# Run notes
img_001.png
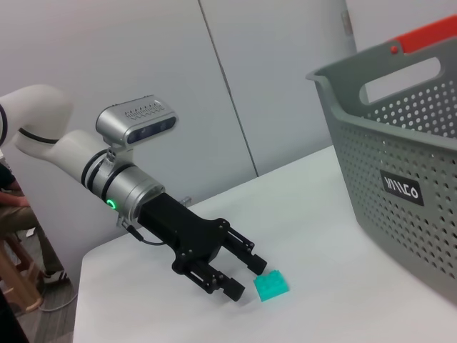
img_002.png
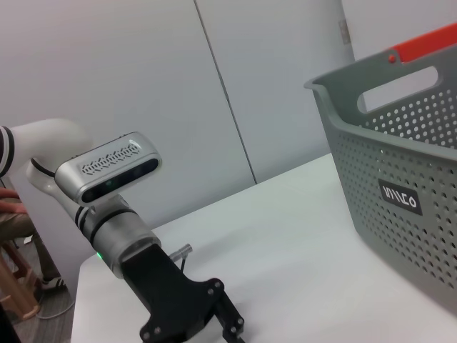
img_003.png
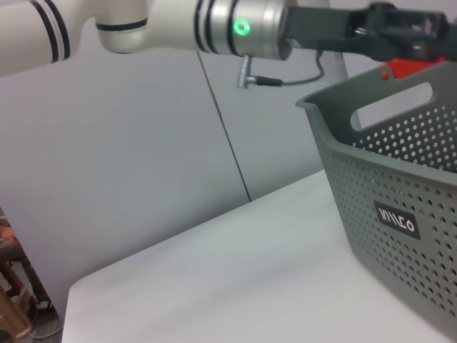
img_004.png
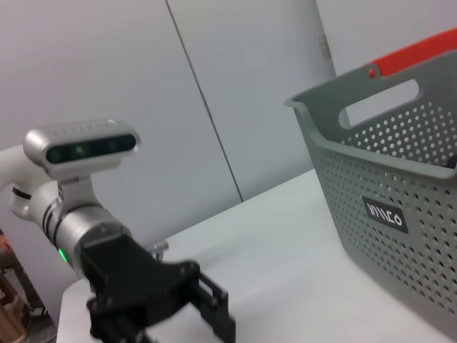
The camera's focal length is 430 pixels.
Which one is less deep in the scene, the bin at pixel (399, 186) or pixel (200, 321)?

The bin at pixel (399, 186)

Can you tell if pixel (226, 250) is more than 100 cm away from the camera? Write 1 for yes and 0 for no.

0

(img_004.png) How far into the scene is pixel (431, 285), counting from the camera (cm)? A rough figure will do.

About 34 cm

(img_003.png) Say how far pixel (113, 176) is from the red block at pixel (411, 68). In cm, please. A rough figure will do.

About 53 cm

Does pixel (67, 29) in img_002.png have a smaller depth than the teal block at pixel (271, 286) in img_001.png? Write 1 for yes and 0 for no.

0

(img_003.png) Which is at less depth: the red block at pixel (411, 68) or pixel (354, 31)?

Pixel (354, 31)

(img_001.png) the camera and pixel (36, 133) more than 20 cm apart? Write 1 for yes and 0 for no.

1

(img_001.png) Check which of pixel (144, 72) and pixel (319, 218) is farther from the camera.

Pixel (144, 72)

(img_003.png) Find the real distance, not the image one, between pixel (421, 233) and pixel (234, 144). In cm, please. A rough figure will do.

About 55 cm

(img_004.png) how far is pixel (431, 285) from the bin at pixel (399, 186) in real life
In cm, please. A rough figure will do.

About 9 cm

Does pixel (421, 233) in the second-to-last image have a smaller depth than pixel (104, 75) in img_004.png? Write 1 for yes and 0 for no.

1

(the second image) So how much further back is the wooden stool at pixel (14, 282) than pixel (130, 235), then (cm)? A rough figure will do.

About 197 cm

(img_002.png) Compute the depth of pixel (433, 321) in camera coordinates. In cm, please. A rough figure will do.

About 37 cm

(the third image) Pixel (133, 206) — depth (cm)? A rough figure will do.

About 82 cm

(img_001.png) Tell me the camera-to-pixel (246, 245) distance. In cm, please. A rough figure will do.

About 50 cm

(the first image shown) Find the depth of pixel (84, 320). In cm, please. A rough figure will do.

About 56 cm

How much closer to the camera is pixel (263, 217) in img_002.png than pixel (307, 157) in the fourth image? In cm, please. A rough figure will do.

21 cm

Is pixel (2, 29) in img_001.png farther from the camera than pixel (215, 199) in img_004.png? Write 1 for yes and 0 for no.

0

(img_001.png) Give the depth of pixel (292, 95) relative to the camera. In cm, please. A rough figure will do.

About 85 cm

